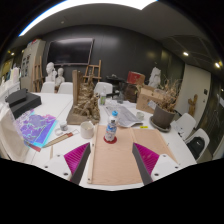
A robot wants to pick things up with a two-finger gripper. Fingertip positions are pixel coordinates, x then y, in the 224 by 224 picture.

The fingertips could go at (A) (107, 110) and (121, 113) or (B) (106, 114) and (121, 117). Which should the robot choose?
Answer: B

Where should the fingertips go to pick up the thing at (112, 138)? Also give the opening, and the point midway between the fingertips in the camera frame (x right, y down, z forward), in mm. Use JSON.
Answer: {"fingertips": [[108, 115], [118, 116]], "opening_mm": 57, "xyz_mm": [6, 26, 474]}

